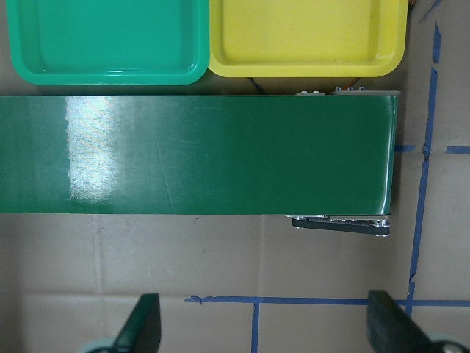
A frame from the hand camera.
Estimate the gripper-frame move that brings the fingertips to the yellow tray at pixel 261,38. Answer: right by 2.1 centimeters, up by 21.7 centimeters, forward by 32.4 centimeters
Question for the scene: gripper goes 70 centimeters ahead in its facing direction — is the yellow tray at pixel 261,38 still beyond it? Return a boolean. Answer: false
